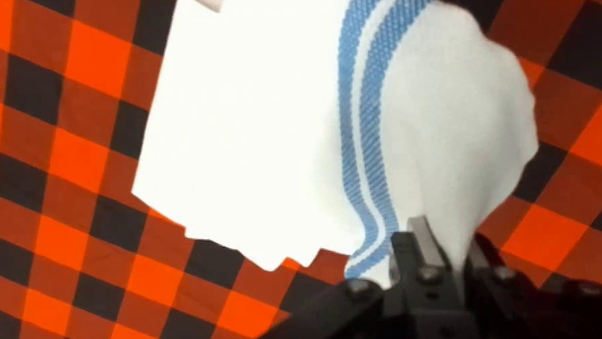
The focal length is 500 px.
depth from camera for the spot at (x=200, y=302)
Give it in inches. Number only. 16.3
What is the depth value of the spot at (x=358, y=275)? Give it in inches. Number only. 8.6
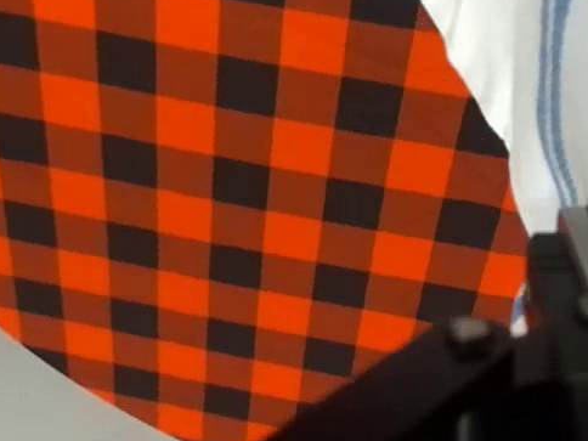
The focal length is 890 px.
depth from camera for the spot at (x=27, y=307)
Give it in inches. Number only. 31.5
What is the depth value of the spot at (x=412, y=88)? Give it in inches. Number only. 21.9
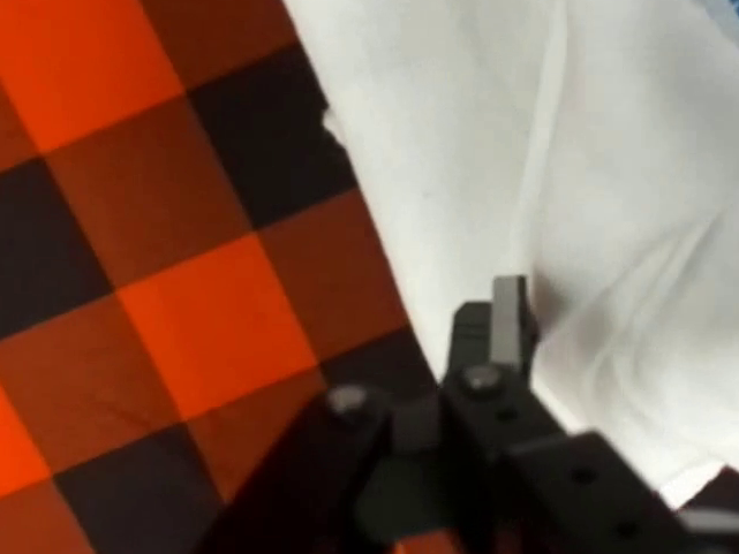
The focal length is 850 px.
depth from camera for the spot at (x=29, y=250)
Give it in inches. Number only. 9.7
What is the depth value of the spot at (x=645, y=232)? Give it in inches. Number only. 6.5
